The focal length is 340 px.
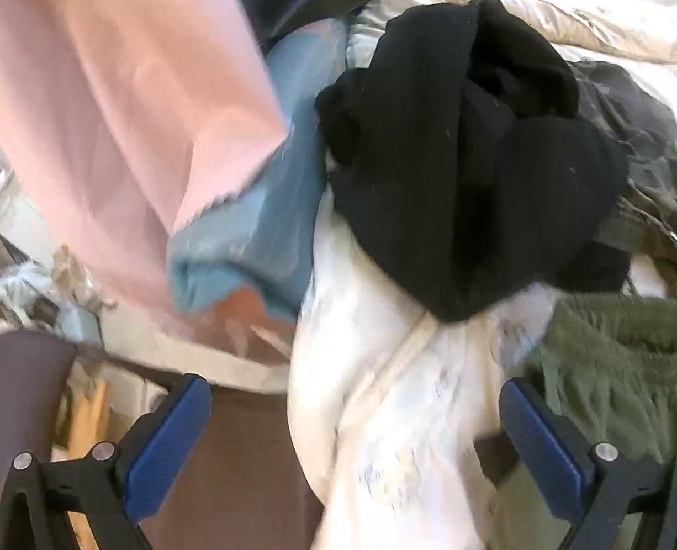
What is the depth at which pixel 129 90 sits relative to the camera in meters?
0.29

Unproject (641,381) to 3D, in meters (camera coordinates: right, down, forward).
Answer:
(0.278, 0.097, 0.210)

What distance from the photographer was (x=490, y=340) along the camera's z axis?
0.31 m

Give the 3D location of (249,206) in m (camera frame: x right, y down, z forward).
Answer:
(-0.066, -0.051, 0.244)

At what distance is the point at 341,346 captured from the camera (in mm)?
291

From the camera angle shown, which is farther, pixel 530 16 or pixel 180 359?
pixel 180 359

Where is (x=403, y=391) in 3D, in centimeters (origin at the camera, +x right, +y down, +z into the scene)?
(6.0, 10.8, 29.9)

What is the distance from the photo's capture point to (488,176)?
0.790 ft

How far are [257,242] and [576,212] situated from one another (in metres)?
0.27

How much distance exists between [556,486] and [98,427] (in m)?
1.41

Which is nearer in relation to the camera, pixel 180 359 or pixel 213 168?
pixel 213 168

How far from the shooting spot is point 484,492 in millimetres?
242

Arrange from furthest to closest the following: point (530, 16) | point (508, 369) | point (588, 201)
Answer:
point (530, 16), point (508, 369), point (588, 201)

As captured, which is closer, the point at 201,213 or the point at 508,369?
the point at 201,213

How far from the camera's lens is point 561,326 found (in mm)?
237

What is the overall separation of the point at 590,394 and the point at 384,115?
0.29 meters

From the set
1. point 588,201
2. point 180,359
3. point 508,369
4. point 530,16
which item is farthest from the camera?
point 180,359

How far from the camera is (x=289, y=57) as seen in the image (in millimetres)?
413

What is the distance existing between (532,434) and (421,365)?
0.764ft

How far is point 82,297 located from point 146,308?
1.38 meters

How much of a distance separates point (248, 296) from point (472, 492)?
258 millimetres

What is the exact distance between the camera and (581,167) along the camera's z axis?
23.6 cm

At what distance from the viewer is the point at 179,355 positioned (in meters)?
1.18
